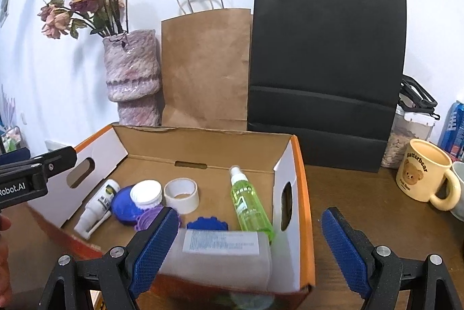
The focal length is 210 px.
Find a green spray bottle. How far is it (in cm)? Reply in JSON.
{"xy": [248, 206], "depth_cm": 21.9}
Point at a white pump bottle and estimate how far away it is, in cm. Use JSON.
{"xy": [98, 206], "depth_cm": 20.5}
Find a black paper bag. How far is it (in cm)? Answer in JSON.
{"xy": [325, 70], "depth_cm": 28.5}
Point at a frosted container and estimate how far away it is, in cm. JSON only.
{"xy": [220, 255], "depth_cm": 13.0}
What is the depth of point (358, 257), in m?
0.07
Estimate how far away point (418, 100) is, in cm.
26.1
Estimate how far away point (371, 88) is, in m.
0.28
